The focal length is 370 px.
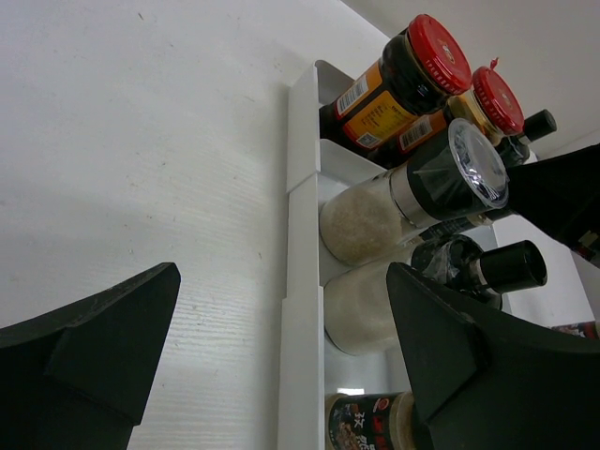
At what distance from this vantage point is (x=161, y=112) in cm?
26.7

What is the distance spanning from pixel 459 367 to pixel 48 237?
0.21m

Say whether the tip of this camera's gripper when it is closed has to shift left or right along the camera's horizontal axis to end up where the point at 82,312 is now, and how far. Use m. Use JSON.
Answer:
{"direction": "left", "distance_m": 0.048}

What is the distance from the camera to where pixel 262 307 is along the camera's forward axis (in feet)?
0.84

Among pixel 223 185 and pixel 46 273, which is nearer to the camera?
pixel 46 273

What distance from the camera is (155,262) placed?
8.82 inches

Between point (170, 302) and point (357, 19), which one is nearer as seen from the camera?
point (170, 302)

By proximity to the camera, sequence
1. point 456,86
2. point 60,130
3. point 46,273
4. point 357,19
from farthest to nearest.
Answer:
point 357,19
point 456,86
point 60,130
point 46,273

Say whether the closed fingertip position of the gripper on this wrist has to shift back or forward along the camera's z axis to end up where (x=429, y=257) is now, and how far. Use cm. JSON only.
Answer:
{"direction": "forward", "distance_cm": 6.2}

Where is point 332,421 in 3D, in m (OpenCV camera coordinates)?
(0.025, 0.120, 0.228)

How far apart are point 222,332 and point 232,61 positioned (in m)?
0.24

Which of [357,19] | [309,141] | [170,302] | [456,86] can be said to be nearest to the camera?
[170,302]

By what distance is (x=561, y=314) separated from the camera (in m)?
0.55

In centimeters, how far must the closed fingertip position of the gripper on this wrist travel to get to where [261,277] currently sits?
11.8

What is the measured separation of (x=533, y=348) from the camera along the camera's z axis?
0.203 ft

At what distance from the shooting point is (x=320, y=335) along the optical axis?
223mm

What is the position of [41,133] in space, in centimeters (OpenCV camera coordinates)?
(-14.9, -5.7, 21.3)

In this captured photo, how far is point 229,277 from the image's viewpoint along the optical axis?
0.819 feet

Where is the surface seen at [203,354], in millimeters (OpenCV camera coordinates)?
(-54, 75, 221)

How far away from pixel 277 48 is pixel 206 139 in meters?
0.17

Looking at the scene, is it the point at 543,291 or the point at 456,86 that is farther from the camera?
the point at 543,291

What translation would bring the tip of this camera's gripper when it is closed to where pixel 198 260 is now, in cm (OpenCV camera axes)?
(-5.8, 0.3, 9.2)

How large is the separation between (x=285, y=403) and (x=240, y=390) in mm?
30

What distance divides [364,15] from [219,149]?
1.355ft

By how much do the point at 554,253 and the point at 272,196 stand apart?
589 millimetres

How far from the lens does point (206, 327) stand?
0.23 metres

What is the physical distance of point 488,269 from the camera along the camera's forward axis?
0.19 meters
